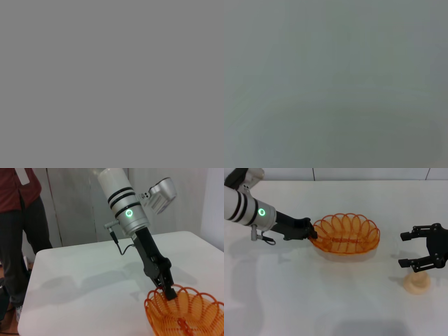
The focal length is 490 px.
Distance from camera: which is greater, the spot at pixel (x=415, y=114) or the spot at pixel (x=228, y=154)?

The spot at pixel (x=415, y=114).

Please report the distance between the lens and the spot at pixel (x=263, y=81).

About 0.213 metres.

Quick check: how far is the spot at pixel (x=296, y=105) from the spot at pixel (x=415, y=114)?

About 0.078 metres.

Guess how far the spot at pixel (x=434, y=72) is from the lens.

About 0.290 metres.

